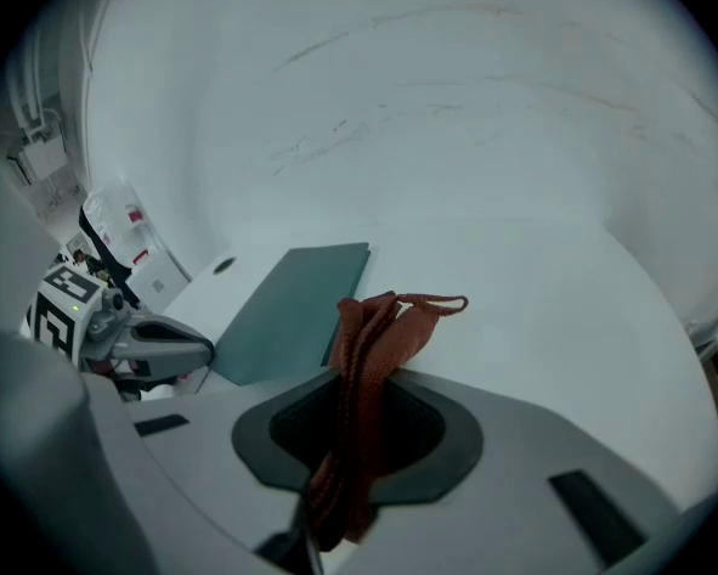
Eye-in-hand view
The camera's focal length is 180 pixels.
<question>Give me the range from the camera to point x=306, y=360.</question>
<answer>0.150 m</answer>
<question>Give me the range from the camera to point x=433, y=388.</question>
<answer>0.077 m</answer>
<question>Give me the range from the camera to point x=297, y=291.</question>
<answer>0.222 m</answer>
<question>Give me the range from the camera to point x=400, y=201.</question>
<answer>0.277 m</answer>
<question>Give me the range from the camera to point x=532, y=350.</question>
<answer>0.104 m</answer>
